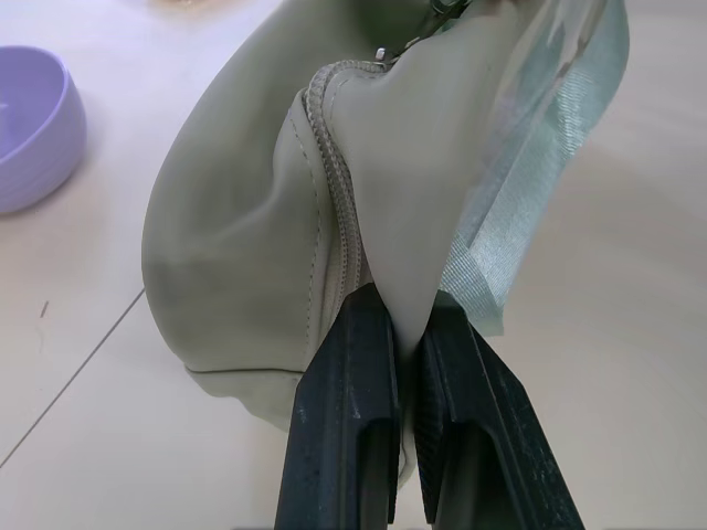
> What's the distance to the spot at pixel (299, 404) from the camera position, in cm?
6.3 centimetres
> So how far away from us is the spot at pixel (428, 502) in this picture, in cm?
7.0 centimetres
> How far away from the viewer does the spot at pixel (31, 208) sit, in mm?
294 millimetres
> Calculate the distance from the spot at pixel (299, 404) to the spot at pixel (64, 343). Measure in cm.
23.8 centimetres
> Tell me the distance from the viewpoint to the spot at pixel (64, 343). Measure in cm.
24.2 centimetres
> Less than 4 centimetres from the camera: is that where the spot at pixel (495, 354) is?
nope
